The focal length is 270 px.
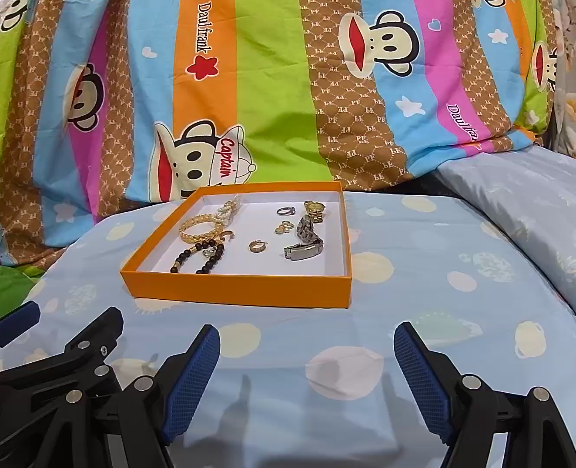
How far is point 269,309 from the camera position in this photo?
0.21 meters

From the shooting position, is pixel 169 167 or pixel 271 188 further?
pixel 169 167

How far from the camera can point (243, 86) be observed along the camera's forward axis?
484mm

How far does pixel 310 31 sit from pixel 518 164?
52.7 cm

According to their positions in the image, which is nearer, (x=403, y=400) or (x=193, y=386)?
(x=193, y=386)

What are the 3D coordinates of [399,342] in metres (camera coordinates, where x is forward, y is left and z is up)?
(0.103, -0.048, -0.046)

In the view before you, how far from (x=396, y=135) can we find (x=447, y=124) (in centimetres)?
14.4

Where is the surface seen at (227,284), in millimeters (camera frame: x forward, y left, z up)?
(203, 47, -39)

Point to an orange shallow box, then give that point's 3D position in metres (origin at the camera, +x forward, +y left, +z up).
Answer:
(236, 289), at (0.205, 0.041, -0.043)

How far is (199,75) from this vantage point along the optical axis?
46.9cm

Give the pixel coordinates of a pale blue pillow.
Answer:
(566, 210)

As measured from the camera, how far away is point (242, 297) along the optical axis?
0.21m

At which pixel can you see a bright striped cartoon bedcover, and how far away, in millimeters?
[283,75], 482 millimeters

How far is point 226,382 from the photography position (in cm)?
15.3

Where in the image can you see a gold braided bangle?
(198, 227)

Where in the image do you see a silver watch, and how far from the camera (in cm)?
(306, 240), 28.6 cm

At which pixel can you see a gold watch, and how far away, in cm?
[316,207], 33.1 cm

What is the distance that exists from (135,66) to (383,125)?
0.55m

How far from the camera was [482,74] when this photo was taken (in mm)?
487

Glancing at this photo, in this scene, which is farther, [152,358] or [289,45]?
[289,45]

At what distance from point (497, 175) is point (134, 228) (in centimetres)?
59.1

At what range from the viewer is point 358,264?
24.7 centimetres

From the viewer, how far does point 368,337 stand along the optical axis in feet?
0.57
